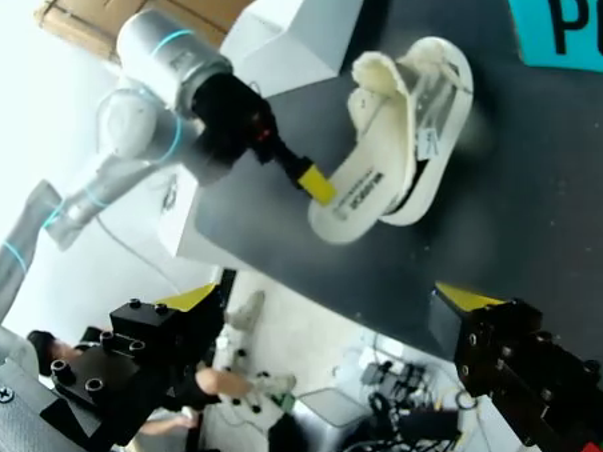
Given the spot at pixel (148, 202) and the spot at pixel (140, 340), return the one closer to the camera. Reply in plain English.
The spot at pixel (140, 340) is in front.
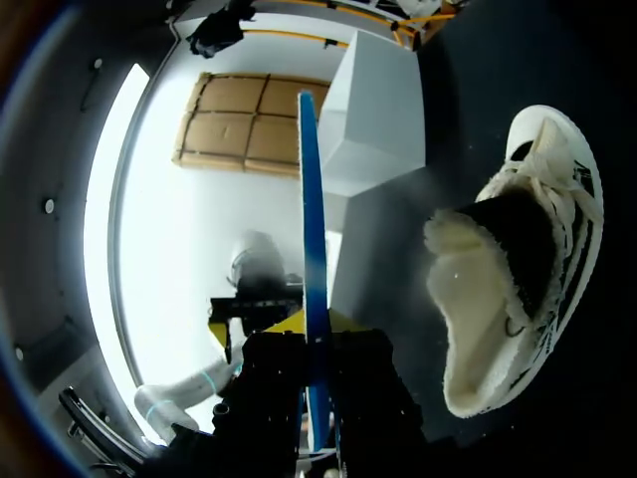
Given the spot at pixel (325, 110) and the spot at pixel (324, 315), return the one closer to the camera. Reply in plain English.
The spot at pixel (324, 315) is in front.
